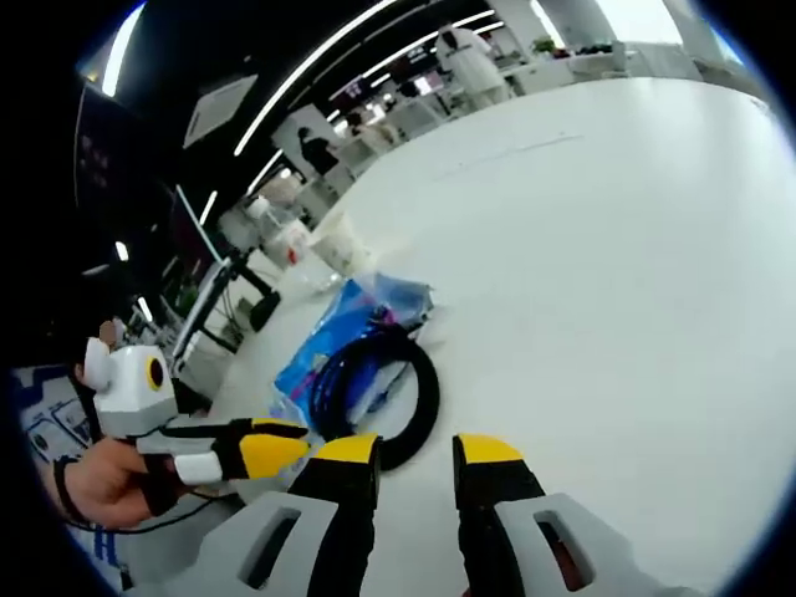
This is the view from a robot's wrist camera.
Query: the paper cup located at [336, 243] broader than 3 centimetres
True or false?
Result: True.
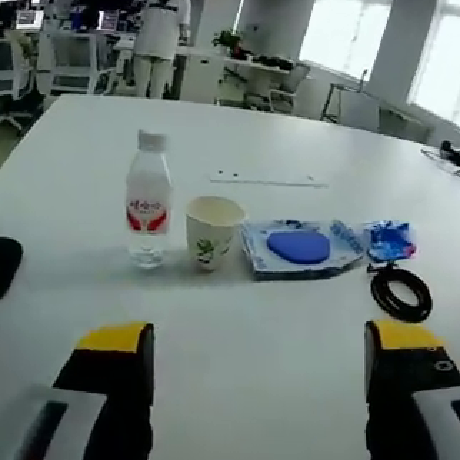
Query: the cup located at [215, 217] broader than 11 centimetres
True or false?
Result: False.
